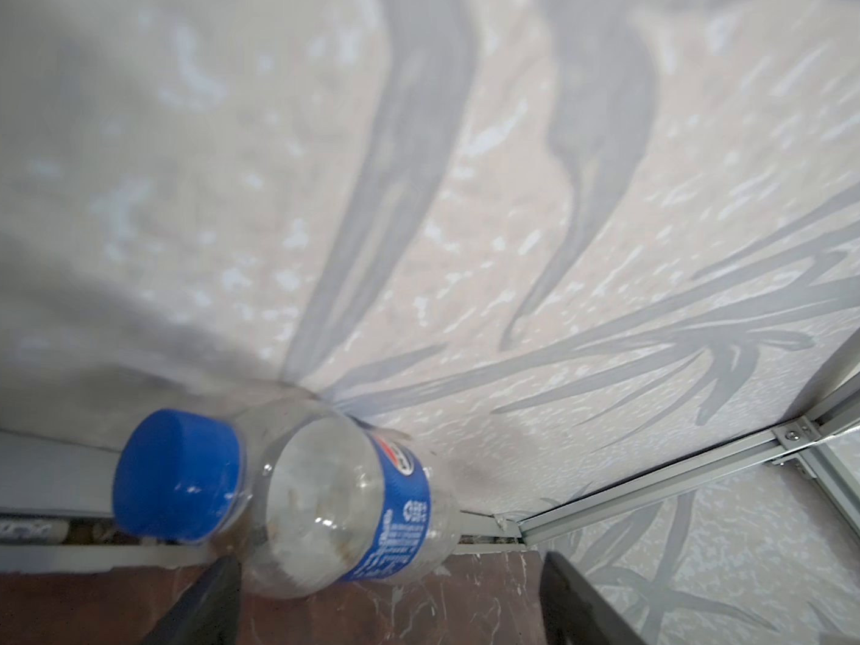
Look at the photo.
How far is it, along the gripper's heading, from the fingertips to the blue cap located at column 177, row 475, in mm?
13 mm
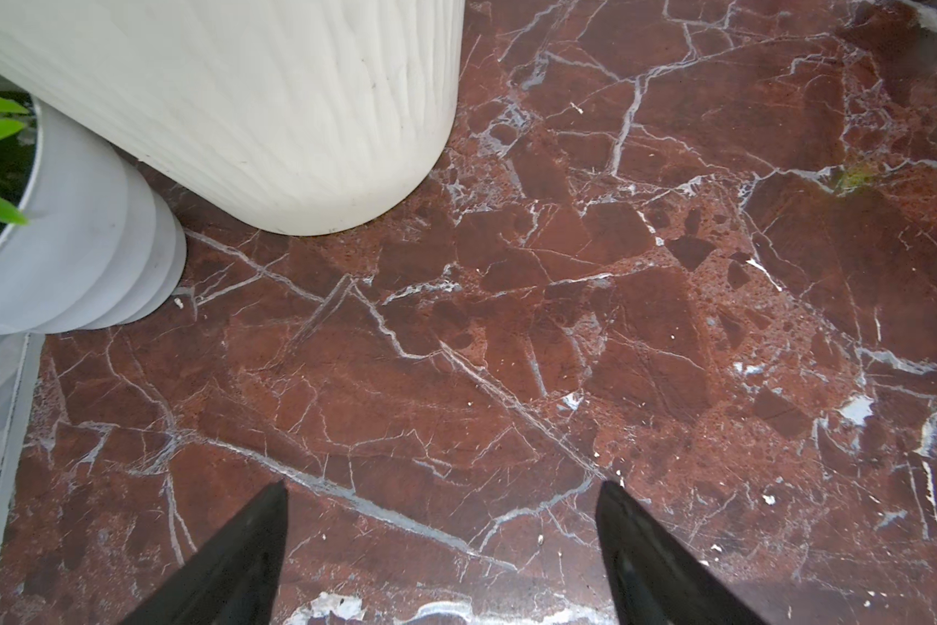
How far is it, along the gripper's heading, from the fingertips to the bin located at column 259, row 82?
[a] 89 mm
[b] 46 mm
[a]
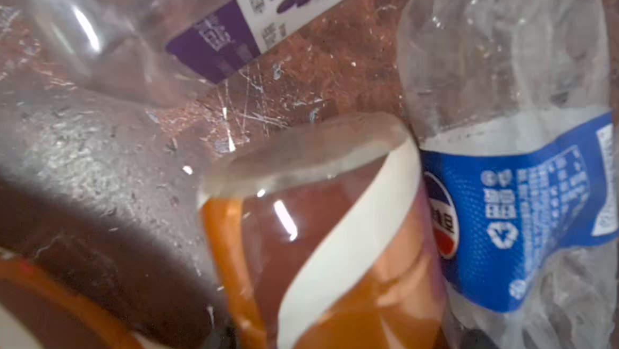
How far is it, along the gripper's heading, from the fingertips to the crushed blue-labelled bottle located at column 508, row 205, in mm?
15 mm
